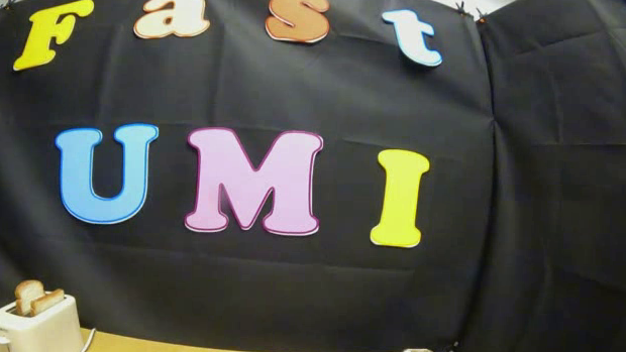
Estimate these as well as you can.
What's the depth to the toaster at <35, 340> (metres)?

Somewhere near 0.373 metres.

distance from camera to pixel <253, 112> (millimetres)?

901 millimetres from the camera.

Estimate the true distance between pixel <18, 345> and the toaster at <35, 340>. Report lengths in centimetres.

Roughly 4.1 centimetres in a straight line.

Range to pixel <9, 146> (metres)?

The depth is 0.726 metres.

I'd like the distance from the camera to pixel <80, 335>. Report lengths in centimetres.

It's roughly 52.9 centimetres from the lens.

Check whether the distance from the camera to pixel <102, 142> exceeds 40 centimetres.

yes

